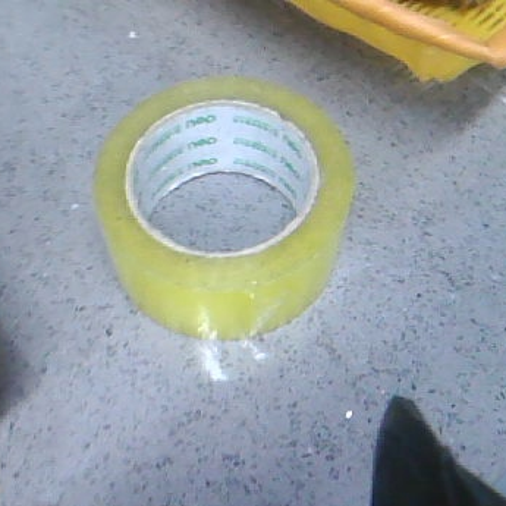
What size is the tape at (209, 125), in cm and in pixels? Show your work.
Physical size: about 11.9 cm
Edges: (225, 78), (225, 338)
Size in pixels = 338 - 78 = 260 px
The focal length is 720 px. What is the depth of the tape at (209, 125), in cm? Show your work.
Depth = focal length * physical size / size in pixels = 720 * 11.9 / 260 = 33.0 cm
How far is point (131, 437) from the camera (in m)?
0.304
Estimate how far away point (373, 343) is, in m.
0.317
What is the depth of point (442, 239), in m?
0.339
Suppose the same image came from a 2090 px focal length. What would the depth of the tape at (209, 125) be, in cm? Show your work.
Depth = focal length * physical size / size in pixels = 2090 * 11.9 / 260 = 95.7 cm
